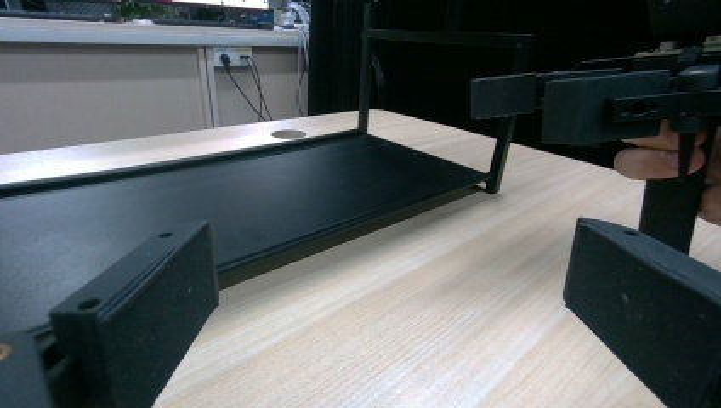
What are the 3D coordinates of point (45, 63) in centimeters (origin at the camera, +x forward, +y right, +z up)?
(120.0, -103.2, 46.1)

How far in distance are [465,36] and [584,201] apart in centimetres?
21.2

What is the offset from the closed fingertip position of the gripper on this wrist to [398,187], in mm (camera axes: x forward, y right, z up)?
(240, 27, 23)

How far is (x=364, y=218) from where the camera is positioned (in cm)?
28.5

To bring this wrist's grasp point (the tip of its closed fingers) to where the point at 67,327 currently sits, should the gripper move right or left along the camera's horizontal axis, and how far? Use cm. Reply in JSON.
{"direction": "left", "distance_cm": 5.1}

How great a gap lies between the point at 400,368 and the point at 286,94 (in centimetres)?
176.8

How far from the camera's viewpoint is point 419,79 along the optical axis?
1.333m

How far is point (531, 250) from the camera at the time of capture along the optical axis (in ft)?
0.937

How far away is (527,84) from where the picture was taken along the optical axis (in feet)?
0.722

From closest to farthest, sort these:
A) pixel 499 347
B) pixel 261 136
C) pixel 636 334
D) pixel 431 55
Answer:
1. pixel 636 334
2. pixel 499 347
3. pixel 261 136
4. pixel 431 55

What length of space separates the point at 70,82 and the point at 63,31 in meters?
0.162

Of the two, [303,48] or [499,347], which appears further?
[303,48]

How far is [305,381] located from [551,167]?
1.445 feet

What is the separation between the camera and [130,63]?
135.1 centimetres

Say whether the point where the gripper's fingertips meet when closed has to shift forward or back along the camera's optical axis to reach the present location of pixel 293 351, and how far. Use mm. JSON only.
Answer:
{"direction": "forward", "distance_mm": 69}

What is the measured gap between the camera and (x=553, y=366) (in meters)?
0.184

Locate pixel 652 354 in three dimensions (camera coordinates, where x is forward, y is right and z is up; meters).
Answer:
(0.074, 0.059, -0.030)

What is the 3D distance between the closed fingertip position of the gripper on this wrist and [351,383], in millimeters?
93

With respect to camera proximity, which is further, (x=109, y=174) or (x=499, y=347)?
(x=109, y=174)

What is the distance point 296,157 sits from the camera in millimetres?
416

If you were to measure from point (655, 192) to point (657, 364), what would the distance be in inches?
7.73

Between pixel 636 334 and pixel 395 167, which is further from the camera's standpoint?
pixel 395 167

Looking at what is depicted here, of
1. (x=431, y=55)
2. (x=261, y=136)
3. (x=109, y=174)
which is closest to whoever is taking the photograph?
(x=109, y=174)

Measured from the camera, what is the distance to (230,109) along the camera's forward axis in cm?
165.4

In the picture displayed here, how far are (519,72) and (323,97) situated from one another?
1311 mm

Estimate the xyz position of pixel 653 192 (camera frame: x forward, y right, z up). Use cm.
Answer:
(22.4, 18.0, 0.7)

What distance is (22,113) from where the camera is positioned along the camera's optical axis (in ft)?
3.969
